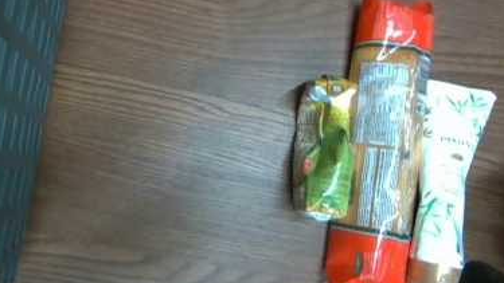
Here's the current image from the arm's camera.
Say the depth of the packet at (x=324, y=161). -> 391 mm
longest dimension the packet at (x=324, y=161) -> 130 mm
